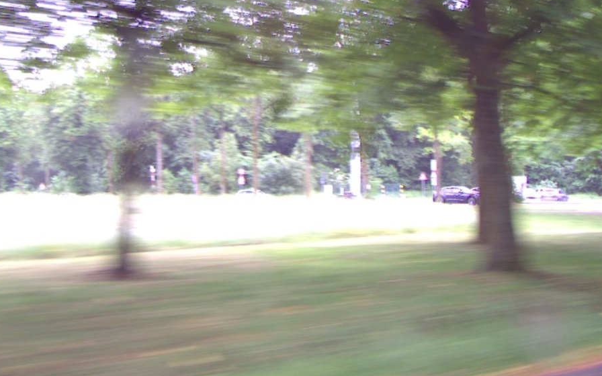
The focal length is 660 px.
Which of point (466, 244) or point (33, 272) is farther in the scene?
point (466, 244)

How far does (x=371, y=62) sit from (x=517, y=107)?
619 cm

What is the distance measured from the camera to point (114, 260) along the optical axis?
11450 millimetres

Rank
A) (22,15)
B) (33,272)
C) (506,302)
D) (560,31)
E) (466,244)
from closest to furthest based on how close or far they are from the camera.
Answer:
(506,302)
(33,272)
(22,15)
(466,244)
(560,31)

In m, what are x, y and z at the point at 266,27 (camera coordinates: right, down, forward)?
(-0.74, -3.26, 13.84)

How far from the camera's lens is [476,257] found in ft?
45.4

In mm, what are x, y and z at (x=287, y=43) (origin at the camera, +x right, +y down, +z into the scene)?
(-316, -3181, 15161)

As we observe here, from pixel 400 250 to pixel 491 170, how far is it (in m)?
4.95

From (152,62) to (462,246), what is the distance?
8520 millimetres

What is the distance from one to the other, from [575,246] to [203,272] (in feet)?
30.9

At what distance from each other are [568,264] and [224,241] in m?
8.49

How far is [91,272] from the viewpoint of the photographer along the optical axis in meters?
11.0

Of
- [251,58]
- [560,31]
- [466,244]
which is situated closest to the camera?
[251,58]

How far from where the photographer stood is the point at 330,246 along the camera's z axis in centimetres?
1654

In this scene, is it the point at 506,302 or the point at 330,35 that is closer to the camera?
the point at 506,302

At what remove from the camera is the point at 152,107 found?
1656 centimetres

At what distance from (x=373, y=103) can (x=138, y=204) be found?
721 cm

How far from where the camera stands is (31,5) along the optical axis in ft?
46.7

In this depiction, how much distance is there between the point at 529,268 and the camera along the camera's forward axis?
1080 centimetres

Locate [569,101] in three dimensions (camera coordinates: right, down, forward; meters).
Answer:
(7.55, -2.38, 19.99)

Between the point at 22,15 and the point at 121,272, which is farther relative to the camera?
the point at 22,15

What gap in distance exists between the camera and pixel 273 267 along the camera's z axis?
11.5 meters

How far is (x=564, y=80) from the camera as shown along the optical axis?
20.7 m
